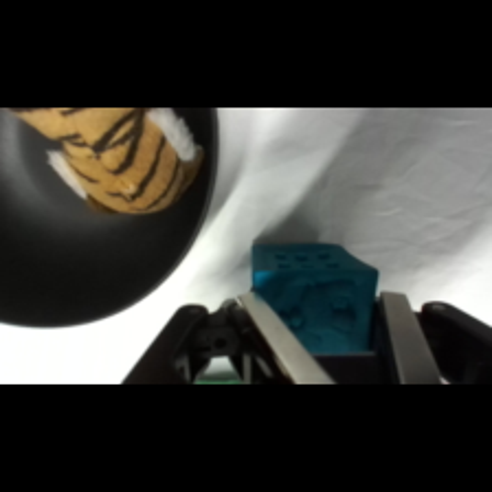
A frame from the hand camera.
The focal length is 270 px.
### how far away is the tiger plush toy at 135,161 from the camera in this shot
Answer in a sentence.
It's roughly 0.109 metres from the lens.

